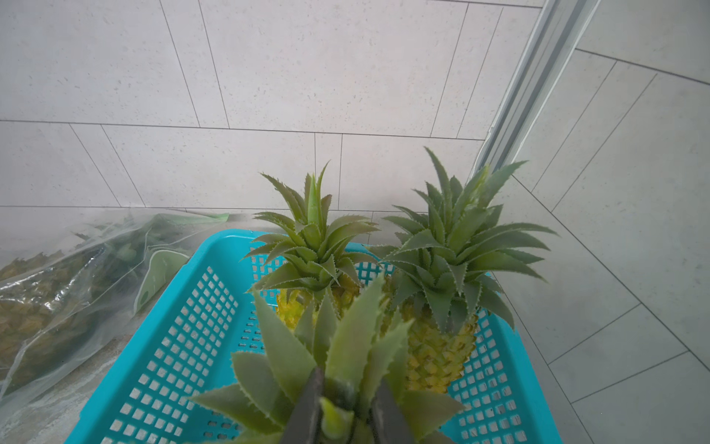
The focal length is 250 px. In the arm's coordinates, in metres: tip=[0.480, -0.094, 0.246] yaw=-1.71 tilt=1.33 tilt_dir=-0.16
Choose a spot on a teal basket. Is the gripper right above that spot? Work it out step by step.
Teal basket: pixel (200, 324)
Where the gripper would land: (345, 377)
Gap right in the image ≈ -0.167 m
Gap up in the image ≈ 0.126 m
Image right, in the arm's axes = (cos(yaw), sin(yaw)) = (cos(-1.71), sin(-1.71)) = (-0.139, -0.990)
Image up, in the arm's axes = (-sin(yaw), cos(yaw)) = (0.990, -0.139)
Move = gap right × image right + gap up × image up = -0.167 × (-0.139, -0.990) + 0.126 × (0.990, -0.139) = (0.148, 0.148) m
Target = tip + move = (0.480, -0.094) + (0.148, 0.148) = (0.628, 0.054) m
Length of the move = √(0.148² + 0.148²) = 0.209 m
Lined up (within 0.02 m)? 0.209 ≥ 0.02, so no
